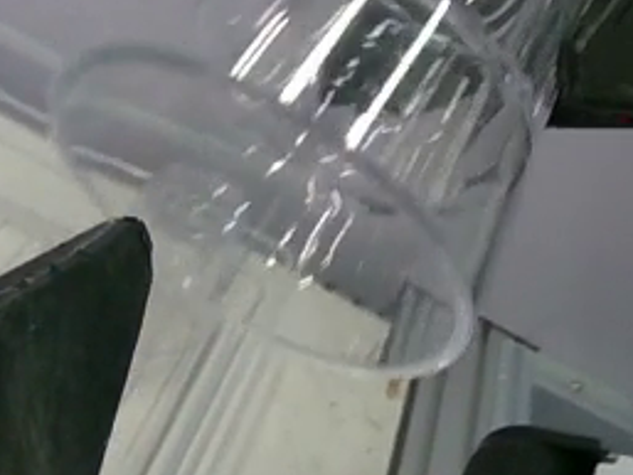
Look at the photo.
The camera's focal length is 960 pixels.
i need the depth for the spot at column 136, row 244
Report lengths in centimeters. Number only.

15.7

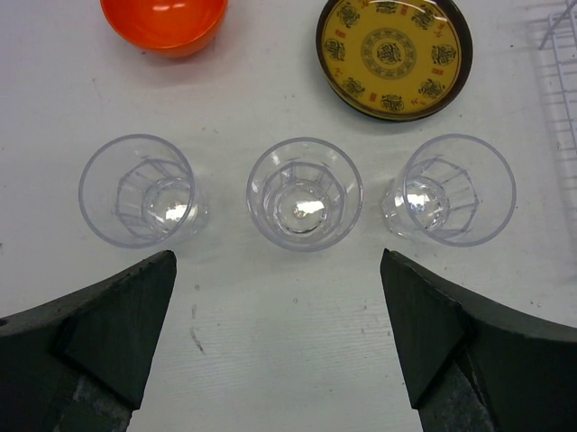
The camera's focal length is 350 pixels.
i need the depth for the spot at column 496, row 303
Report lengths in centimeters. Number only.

9.1

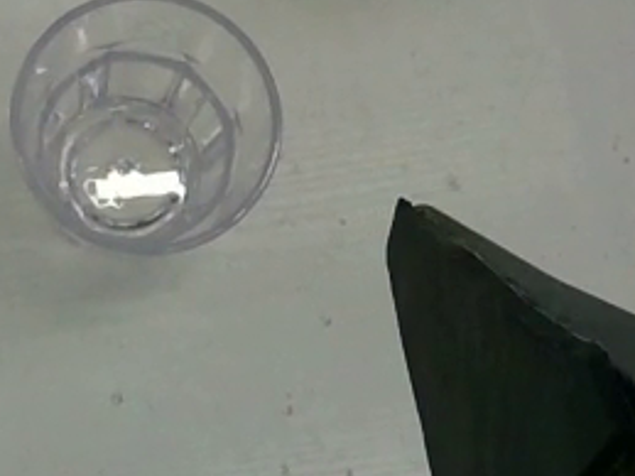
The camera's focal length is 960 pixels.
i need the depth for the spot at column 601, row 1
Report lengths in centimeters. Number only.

43.7

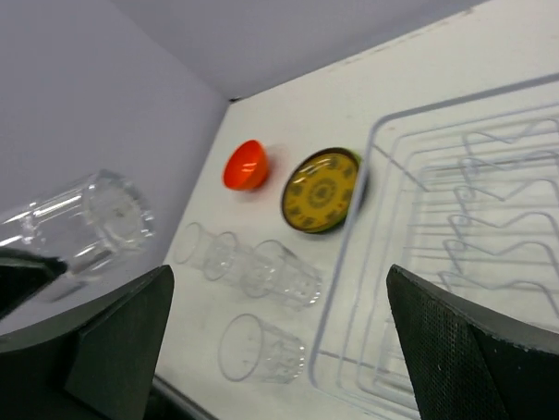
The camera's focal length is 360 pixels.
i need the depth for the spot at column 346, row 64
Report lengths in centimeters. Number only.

73.1

